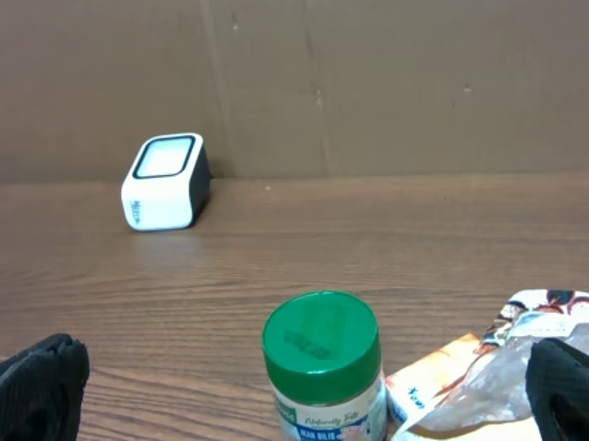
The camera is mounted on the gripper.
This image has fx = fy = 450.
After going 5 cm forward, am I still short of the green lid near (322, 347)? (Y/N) Y
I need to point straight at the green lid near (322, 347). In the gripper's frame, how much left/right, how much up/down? 0.3 cm to the right, then 10.3 cm down
